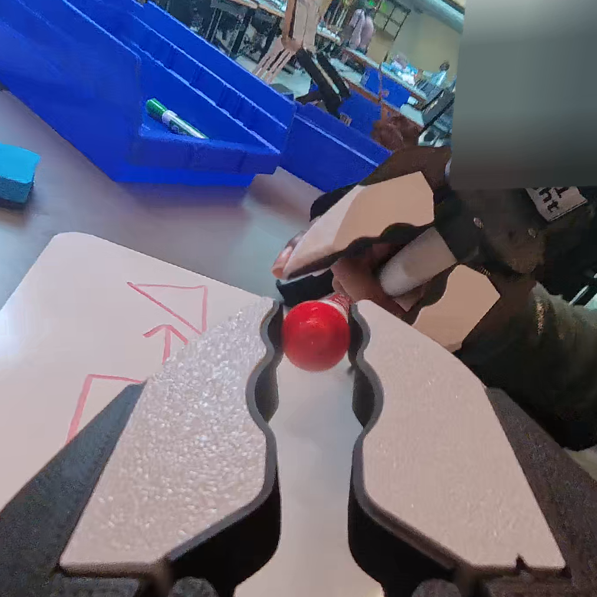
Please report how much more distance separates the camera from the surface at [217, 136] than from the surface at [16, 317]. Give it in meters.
0.344 m
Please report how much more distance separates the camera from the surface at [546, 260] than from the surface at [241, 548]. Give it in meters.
1.188 m
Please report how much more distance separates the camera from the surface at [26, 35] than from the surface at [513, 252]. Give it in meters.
0.194 m
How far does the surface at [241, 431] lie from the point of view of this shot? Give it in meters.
0.083 m
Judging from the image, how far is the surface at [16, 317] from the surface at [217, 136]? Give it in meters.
0.400 m
